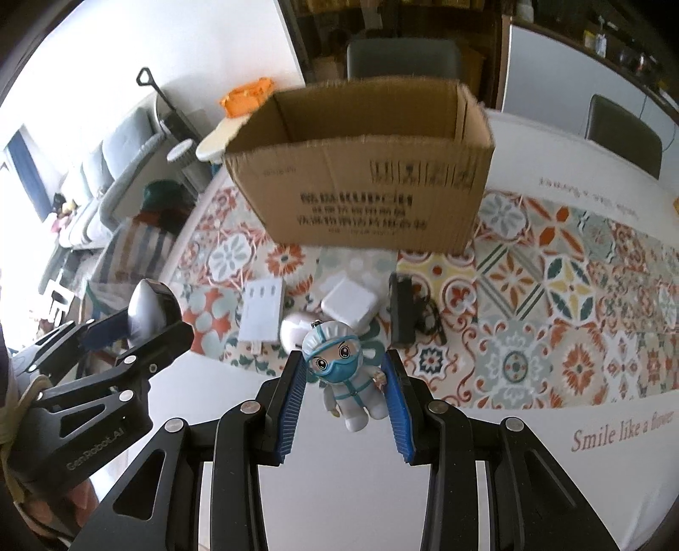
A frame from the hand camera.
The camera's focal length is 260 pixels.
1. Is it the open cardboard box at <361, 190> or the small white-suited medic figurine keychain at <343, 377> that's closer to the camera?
The small white-suited medic figurine keychain.
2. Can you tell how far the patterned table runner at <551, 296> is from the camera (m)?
0.232 m.
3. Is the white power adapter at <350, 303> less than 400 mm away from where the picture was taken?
Yes.
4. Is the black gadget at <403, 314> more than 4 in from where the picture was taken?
Yes.
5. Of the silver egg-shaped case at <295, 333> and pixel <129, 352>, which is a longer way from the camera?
The silver egg-shaped case at <295, 333>.
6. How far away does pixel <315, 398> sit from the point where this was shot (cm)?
23.9 cm.
